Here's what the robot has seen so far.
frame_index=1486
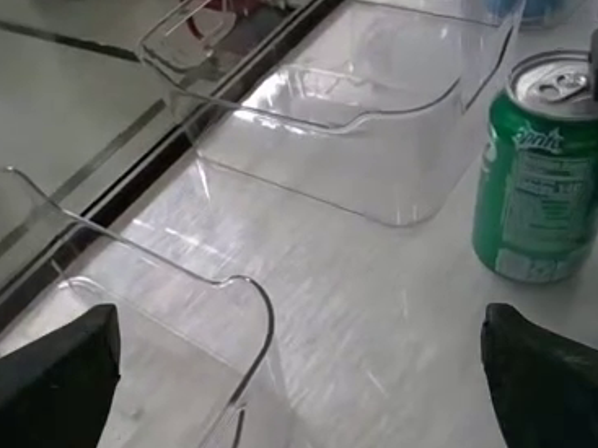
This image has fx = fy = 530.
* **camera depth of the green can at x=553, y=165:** 25.1 centimeters
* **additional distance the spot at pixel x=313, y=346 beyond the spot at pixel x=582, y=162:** 7.9 centimeters
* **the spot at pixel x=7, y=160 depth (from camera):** 213.6 centimeters
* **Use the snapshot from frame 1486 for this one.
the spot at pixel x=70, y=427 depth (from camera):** 8.0 centimeters
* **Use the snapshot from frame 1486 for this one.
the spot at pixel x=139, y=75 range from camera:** 237.6 centimeters
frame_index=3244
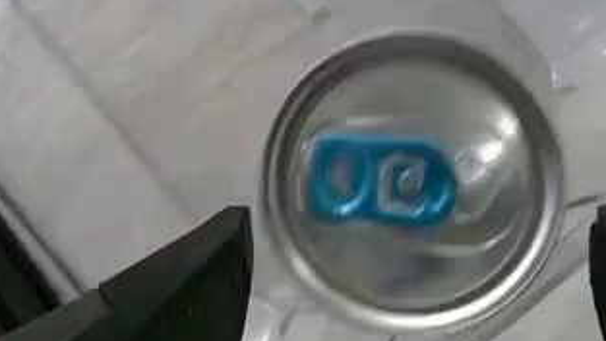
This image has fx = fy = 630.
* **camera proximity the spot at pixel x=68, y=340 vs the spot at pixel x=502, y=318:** the spot at pixel x=68, y=340
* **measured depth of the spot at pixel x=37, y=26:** 26.2 centimeters
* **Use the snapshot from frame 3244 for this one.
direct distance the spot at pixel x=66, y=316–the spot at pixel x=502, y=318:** 20.3 centimeters
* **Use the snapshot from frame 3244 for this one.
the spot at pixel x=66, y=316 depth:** 7.1 centimeters
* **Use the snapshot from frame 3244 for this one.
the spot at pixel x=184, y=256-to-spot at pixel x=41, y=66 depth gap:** 17.6 centimeters
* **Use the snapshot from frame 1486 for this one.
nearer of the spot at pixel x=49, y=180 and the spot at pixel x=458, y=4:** the spot at pixel x=458, y=4
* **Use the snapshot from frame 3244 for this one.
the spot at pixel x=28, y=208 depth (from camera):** 26.7 centimeters
